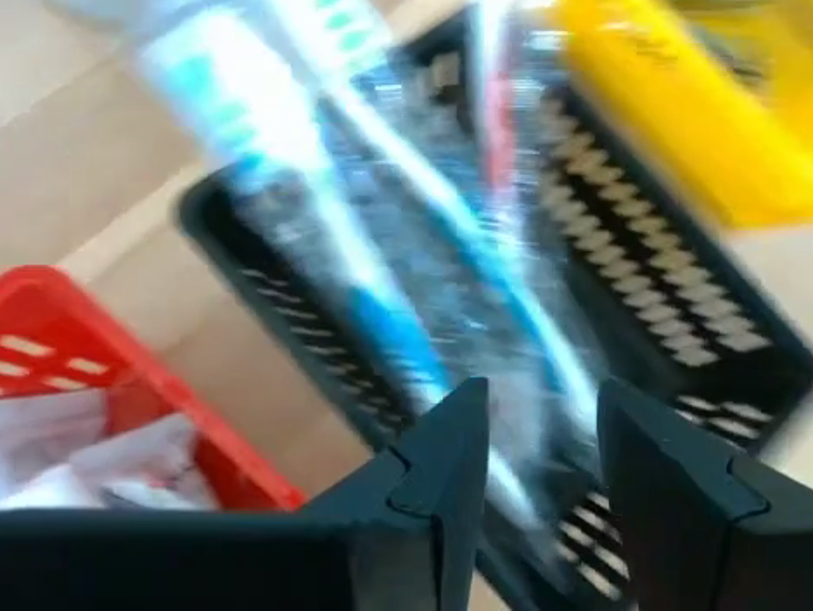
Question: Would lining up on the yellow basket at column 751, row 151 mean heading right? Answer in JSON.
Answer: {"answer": true}

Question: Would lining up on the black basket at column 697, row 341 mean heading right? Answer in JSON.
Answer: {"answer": true}

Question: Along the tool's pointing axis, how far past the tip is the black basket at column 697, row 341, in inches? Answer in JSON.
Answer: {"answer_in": 3.1}

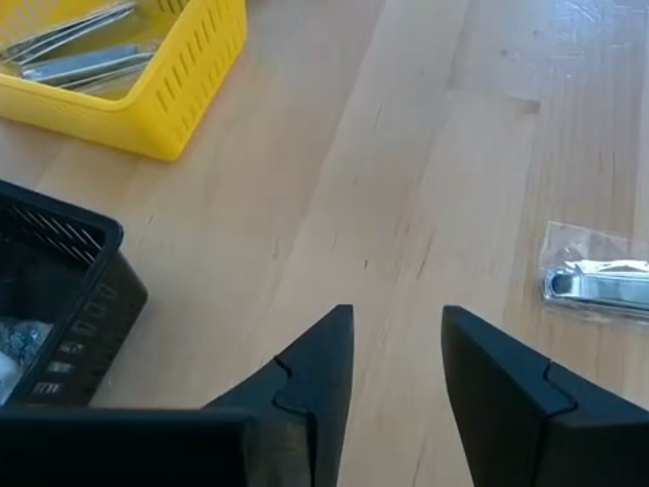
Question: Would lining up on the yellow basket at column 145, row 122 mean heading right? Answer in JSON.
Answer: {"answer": false}

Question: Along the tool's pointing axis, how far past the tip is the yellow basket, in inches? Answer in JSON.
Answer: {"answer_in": 3.4}

